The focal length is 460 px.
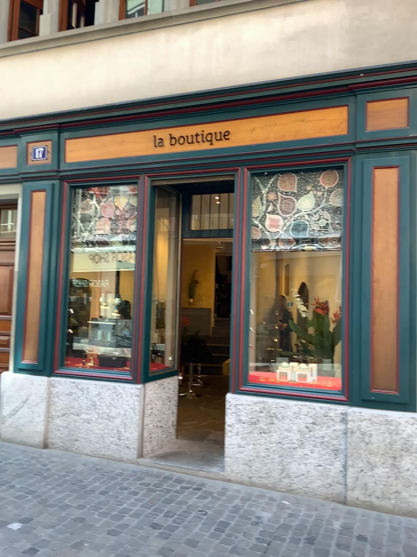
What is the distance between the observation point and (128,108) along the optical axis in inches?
183

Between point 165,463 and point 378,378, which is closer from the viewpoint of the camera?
point 378,378

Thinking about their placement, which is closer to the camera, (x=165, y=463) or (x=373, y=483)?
(x=373, y=483)

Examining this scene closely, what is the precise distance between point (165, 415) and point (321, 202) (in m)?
2.62

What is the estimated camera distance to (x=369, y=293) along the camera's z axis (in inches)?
151

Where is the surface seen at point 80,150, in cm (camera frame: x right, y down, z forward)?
(-136, -134, 490)

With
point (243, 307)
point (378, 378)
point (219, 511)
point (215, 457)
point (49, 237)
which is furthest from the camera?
point (49, 237)

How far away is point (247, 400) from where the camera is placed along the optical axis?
4129 mm

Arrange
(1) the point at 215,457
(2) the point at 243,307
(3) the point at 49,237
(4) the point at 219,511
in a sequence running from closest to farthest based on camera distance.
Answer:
(4) the point at 219,511 → (2) the point at 243,307 → (1) the point at 215,457 → (3) the point at 49,237

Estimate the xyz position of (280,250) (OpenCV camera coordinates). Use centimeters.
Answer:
(66, -25, 436)

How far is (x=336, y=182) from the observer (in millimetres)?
4113

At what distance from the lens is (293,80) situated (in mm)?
4059

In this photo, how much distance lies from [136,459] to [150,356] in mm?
997

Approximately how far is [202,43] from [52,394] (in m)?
3.85

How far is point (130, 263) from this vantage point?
16.2 ft

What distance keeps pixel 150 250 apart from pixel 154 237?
0.49ft

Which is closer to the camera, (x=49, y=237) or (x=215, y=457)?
(x=215, y=457)

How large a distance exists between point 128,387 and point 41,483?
3.73ft

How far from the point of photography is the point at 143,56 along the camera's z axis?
4746 mm

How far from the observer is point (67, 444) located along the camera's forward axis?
4727mm

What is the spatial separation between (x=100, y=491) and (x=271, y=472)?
144 cm

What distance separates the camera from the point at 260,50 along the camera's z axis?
433 centimetres

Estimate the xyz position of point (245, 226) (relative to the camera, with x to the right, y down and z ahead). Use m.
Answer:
(0.33, -0.47, 4.29)
